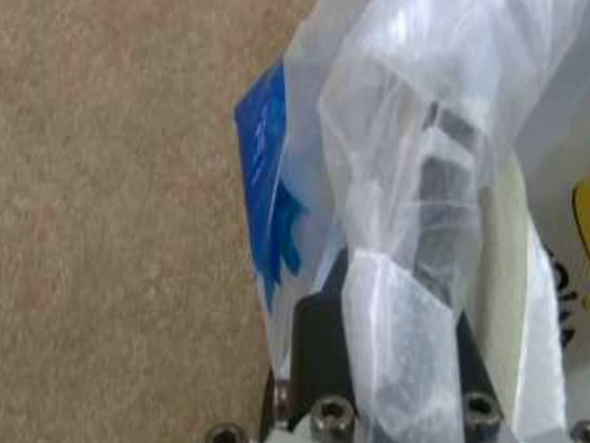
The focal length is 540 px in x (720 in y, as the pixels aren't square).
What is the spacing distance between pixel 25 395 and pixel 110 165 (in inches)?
5.58

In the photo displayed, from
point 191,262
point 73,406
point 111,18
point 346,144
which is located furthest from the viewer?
point 111,18

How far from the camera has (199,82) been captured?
463mm

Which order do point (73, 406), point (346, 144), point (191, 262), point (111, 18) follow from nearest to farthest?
point (346, 144) < point (73, 406) < point (191, 262) < point (111, 18)

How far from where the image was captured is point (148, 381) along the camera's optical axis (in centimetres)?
37.0

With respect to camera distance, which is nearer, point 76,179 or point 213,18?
point 76,179

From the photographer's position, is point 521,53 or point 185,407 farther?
point 185,407

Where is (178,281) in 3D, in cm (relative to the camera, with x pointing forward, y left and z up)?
(39.9, 8.6, -3.4)

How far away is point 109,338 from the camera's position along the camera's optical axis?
0.38m

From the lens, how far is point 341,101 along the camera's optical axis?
0.12 m

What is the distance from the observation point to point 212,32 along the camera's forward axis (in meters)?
0.48

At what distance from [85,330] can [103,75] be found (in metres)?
0.16

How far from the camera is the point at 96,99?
442 mm

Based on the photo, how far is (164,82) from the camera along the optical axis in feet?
1.50

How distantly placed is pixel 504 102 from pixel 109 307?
0.33 metres

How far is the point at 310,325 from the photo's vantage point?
0.384ft

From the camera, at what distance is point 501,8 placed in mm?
114

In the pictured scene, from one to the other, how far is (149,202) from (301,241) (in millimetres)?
286

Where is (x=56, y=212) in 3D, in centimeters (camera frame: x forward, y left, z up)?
(40.3, 17.5, 0.4)

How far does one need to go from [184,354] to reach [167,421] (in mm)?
37

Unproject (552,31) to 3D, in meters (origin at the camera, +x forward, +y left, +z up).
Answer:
(0.120, -0.057, 0.032)

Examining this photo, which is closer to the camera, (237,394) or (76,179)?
(237,394)
